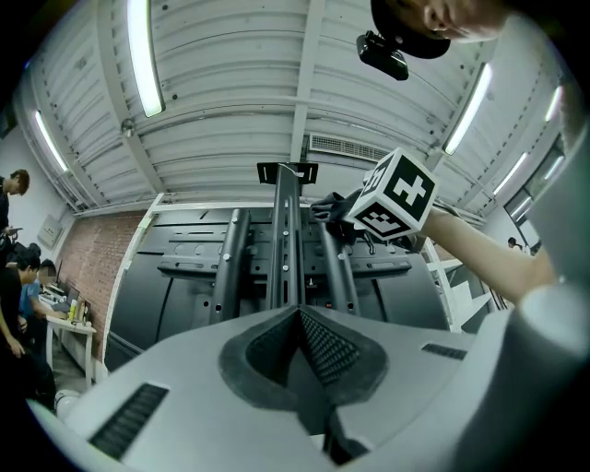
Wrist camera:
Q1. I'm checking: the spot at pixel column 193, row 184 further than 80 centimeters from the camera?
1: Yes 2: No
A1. 1

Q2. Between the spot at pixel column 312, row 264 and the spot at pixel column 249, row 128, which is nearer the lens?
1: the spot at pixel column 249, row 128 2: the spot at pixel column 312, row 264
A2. 2

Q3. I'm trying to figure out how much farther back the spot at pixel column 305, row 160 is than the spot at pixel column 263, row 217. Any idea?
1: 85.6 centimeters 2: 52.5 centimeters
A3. 1

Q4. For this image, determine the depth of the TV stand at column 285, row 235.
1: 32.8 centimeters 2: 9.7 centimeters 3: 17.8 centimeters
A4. 1

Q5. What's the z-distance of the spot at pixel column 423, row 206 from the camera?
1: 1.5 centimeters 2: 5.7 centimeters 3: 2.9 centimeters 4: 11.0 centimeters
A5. 4

